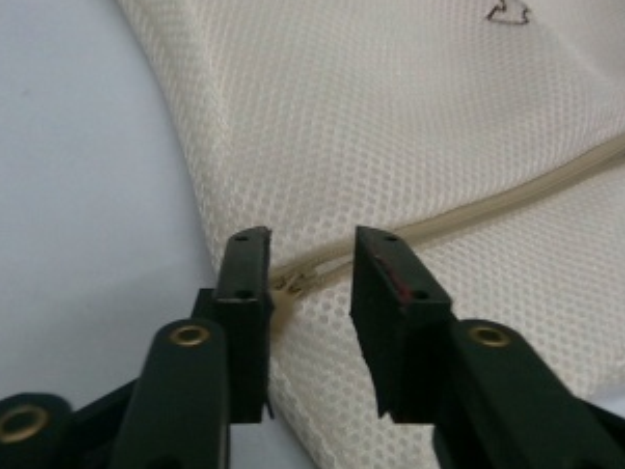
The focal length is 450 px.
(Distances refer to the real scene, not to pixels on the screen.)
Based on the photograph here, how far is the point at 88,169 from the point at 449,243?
13.3cm

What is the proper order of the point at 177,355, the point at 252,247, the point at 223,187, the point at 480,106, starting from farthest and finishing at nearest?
the point at 480,106 > the point at 223,187 > the point at 252,247 > the point at 177,355

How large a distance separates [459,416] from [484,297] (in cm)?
10.5

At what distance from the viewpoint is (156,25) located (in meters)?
0.172

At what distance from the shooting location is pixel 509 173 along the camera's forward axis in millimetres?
193

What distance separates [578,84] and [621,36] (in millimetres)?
78

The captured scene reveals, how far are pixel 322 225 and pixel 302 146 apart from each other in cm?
3.4

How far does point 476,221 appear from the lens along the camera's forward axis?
180 mm

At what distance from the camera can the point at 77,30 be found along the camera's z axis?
0.176m

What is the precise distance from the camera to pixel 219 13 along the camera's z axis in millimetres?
177

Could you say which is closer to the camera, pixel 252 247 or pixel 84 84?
pixel 252 247

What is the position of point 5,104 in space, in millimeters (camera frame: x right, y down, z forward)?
(-111, -47, 152)

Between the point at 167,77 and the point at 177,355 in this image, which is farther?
the point at 167,77

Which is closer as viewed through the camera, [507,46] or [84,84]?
[84,84]

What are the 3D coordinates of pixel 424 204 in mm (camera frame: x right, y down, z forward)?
(41, -11, 171)

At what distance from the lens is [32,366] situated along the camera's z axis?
0.119 m

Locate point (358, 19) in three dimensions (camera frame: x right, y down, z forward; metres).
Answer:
(0.020, -0.097, 0.207)

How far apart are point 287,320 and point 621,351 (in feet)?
0.426

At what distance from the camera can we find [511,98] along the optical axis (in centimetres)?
21.1

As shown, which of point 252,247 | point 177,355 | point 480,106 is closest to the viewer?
point 177,355

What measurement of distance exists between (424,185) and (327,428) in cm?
9.9

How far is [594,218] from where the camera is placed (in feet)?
0.663

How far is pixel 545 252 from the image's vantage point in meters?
0.185
